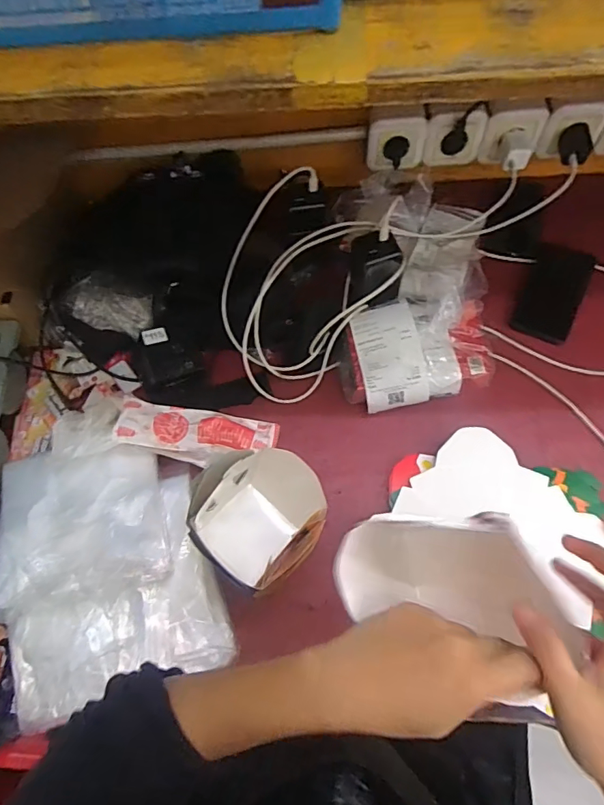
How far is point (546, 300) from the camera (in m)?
0.701
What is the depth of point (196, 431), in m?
0.612
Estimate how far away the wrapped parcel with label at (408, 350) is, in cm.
65.4
